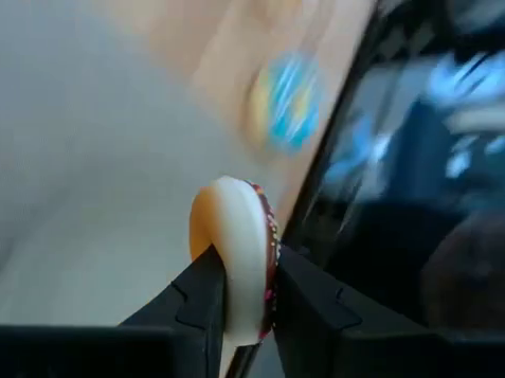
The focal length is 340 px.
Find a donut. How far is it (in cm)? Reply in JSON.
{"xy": [234, 226], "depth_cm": 8.9}
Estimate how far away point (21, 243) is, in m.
0.196
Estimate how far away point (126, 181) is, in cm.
23.8
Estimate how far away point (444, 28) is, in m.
0.574
